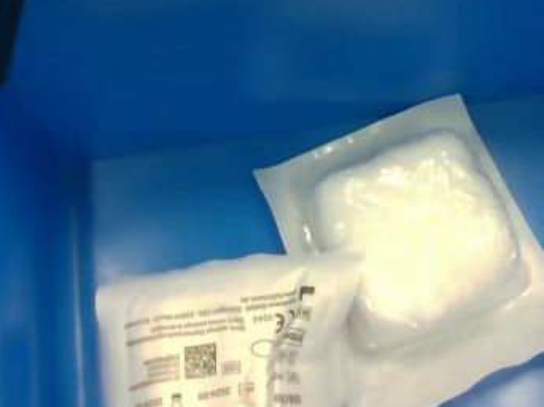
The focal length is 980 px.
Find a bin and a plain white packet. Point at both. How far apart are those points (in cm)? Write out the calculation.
Bin: pixel (223, 19), depth: about 24.7 cm
Plain white packet: pixel (463, 298), depth: about 27.0 cm
Difference in the image plane: about 9.8 cm
Depth difference = 27.0 - 24.7 = 2.3 cm
Distance = sqrt(difference in the image plane^2 + depth difference^2) = sqrt(9.8^2 + 2.3^2) = 10.1 cm
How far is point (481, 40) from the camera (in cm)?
28.3
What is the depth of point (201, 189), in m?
0.30
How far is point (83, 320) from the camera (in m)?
0.28
